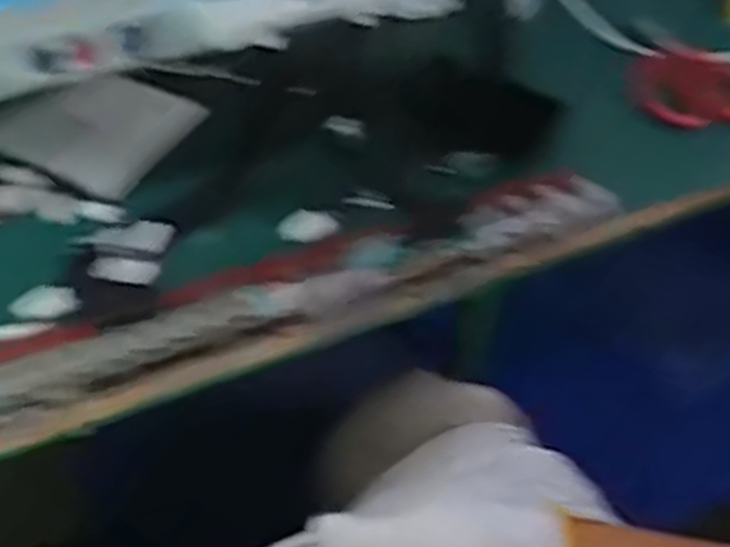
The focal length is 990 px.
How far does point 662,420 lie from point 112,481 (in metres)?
0.631

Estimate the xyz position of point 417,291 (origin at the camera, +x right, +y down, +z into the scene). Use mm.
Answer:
(31, 10, 582)

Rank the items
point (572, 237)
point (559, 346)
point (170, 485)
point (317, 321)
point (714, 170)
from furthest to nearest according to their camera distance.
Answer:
point (559, 346) > point (170, 485) > point (714, 170) > point (572, 237) > point (317, 321)

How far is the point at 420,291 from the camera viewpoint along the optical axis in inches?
22.93

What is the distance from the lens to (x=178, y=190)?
62.2cm

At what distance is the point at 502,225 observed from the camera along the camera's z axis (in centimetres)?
57.7

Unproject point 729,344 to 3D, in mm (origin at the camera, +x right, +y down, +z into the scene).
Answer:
(399, 78, 1078)

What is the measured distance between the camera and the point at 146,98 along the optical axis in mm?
671

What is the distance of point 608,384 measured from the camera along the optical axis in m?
1.115

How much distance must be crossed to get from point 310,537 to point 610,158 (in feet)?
1.202

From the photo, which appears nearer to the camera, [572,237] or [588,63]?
[572,237]

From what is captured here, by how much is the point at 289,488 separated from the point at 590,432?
0.434m

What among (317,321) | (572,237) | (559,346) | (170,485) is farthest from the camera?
(559,346)

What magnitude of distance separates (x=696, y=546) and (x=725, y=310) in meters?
0.562

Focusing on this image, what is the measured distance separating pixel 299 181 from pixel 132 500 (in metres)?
0.425

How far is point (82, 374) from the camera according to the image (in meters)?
0.489

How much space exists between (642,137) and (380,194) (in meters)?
0.239

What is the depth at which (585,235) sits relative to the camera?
60.8 centimetres

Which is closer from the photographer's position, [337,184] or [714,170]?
[337,184]

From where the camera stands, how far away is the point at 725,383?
1.118 metres

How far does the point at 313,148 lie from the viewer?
57.6cm

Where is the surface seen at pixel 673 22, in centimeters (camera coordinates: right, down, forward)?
(24.9, -20.3, 80.2)
